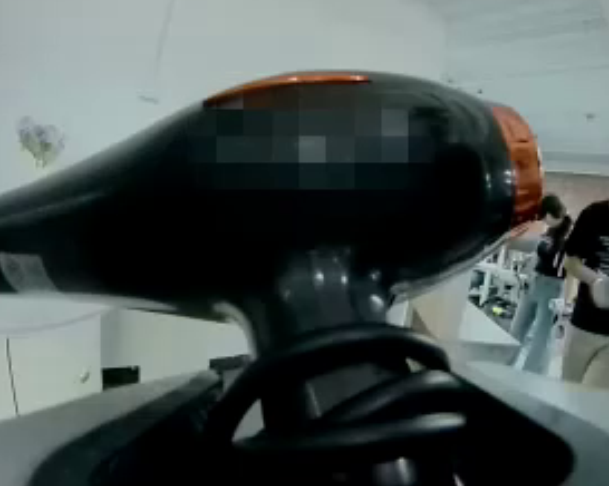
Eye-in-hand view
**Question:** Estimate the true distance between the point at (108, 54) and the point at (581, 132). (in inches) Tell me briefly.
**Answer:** About 219.1in.

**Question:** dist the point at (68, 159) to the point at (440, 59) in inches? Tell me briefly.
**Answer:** Approximately 101.2in.

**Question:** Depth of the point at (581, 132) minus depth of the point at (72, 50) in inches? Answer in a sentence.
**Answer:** The point at (581, 132) sits 109.0in further back.

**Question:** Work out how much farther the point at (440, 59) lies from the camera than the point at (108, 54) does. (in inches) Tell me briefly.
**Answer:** 45.0in behind.

